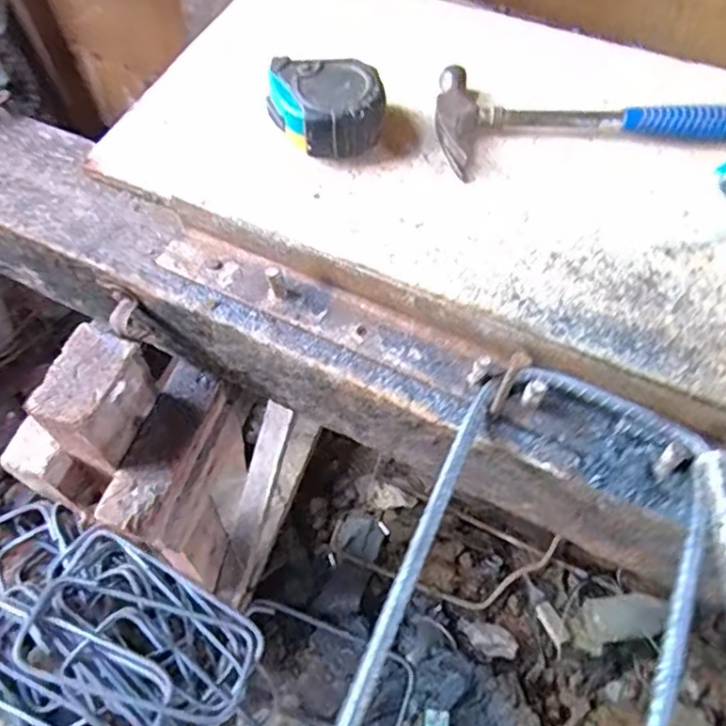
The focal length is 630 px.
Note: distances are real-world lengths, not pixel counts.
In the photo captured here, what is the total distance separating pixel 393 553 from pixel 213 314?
883 millimetres

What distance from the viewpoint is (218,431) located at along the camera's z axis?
1.875ft

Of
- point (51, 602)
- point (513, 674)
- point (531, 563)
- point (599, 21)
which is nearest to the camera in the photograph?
point (599, 21)

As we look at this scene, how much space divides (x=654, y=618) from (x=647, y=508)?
33.99 inches

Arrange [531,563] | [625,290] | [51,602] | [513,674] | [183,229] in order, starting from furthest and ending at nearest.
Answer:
[531,563] → [513,674] → [51,602] → [183,229] → [625,290]

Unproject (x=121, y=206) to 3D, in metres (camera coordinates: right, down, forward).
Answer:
(-0.180, -0.117, 0.470)

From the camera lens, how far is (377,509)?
1.24 metres

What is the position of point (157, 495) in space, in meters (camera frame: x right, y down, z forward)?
(-0.158, 0.101, 0.488)

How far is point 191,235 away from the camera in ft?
1.48

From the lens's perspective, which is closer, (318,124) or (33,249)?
(318,124)

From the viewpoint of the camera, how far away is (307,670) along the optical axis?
1.04m

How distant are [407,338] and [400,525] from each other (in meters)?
0.89

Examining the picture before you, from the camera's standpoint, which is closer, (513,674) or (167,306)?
(167,306)

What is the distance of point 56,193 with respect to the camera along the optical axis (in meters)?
0.48

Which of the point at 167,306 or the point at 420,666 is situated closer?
the point at 167,306

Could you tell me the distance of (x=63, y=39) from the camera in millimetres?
1104

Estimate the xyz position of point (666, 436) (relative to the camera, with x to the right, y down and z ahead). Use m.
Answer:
(0.167, 0.041, 0.353)

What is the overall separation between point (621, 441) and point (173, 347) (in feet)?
1.11

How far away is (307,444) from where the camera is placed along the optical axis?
1191mm

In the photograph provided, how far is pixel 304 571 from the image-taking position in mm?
1185

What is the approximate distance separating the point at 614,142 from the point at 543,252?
12.1cm

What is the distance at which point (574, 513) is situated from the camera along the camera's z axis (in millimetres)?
410

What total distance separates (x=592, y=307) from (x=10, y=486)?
115.3 cm
